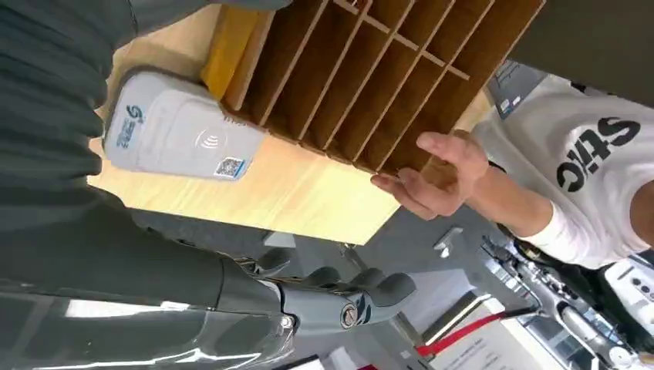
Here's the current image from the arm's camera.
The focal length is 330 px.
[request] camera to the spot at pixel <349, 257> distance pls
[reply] 221 centimetres.
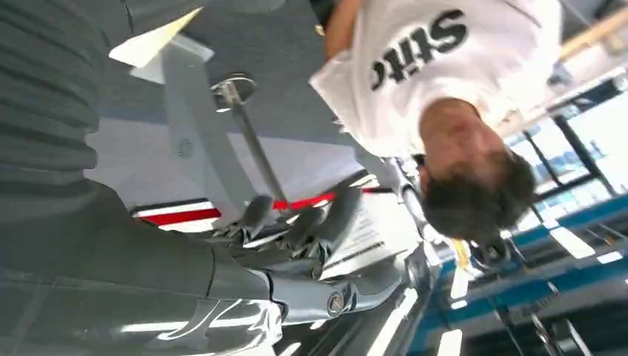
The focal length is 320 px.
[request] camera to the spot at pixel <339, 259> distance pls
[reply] 827 centimetres.
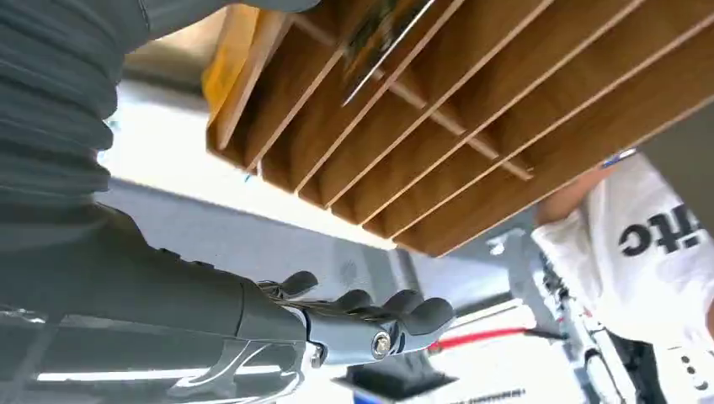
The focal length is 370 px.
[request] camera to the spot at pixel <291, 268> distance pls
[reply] 304 centimetres.
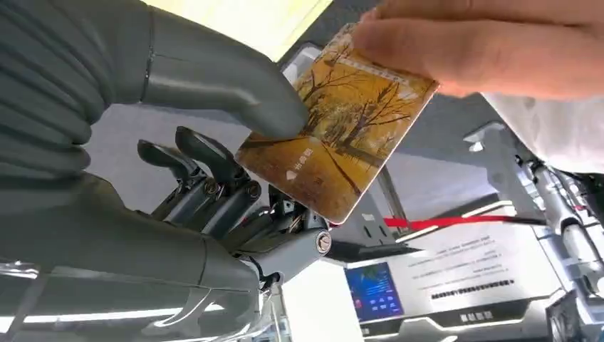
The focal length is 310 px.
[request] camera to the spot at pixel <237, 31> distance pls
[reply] 43 centimetres.
